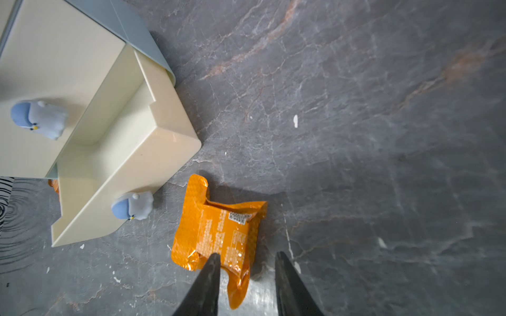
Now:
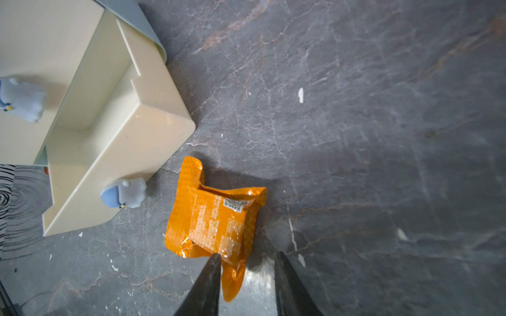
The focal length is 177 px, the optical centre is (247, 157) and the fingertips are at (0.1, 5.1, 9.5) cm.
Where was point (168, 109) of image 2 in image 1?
[180, 130]
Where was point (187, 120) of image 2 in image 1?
[195, 139]
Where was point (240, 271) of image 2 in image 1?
[244, 280]
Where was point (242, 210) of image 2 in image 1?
[246, 223]
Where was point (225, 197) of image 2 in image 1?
[230, 211]
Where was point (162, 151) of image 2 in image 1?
[170, 167]
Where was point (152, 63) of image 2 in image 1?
[165, 89]
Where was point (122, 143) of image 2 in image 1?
[137, 160]
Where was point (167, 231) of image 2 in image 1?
[173, 244]
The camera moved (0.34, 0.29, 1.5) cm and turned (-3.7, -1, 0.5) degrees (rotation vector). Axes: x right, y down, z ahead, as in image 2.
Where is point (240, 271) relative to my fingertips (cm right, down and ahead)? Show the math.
Match in image 1: (244, 280)
Lens distortion: small
Without the rotation = (244, 280) rotated by (3.7, 1, -0.5) degrees = (248, 264)
Shift in x = 248 − 240 = 8 px, too small to triangulate
Depth ≈ 9.9 cm
Right of the camera ≈ -0.4 cm
Down from the camera ≈ 6.0 cm
From the fingertips = (right, down, depth) − fingertips = (-0.4, 6.0, 9.9) − (0.1, 5.1, 9.5) = (-0.5, 0.9, 0.4) cm
Would closing now pinch that exact spot? yes
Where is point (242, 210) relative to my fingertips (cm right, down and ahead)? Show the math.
Match in image 1: (246, 223)
Lens distortion: small
Without the rotation = (246, 223) rotated by (3.7, 1, -0.5) degrees = (250, 210)
Shift in x = 250 − 242 = 8 px, too small to triangulate
Depth ≈ 10.1 cm
Right of the camera ≈ -0.3 cm
Down from the camera ≈ 2.8 cm
From the fingertips = (right, down, depth) − fingertips = (-0.3, 2.8, 10.1) − (0.1, 5.1, 9.5) = (-0.4, -2.3, 0.6) cm
Would closing now pinch that exact spot? no
